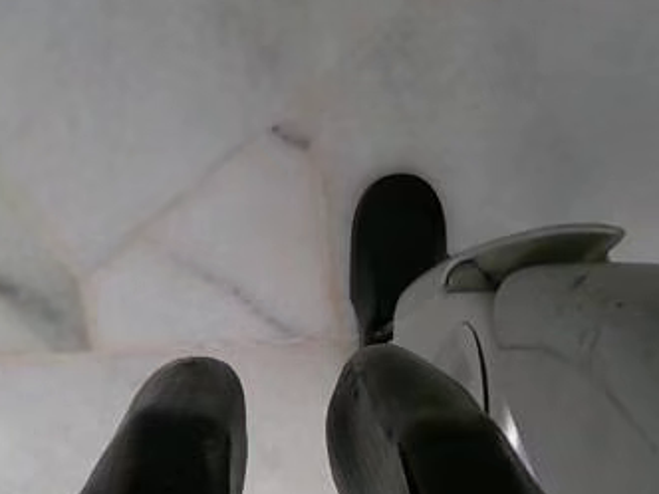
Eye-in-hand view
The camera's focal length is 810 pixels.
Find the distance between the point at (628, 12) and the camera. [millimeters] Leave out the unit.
655
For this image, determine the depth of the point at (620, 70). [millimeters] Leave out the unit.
655
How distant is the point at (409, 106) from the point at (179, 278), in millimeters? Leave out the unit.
225
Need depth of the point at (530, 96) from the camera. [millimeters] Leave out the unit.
651
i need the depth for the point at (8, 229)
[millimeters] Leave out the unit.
642
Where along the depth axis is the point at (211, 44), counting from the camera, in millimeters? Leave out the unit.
643
